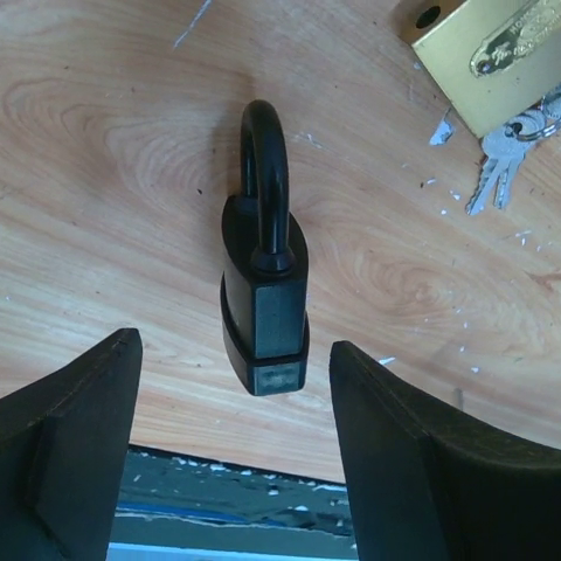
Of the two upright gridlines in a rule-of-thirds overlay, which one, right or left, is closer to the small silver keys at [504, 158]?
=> right
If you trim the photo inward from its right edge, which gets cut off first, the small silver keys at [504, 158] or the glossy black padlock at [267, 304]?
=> the small silver keys
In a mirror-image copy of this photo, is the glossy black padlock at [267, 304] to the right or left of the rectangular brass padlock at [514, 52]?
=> right
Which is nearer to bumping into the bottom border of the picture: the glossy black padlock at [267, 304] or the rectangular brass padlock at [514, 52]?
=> the glossy black padlock
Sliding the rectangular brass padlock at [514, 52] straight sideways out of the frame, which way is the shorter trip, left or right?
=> right
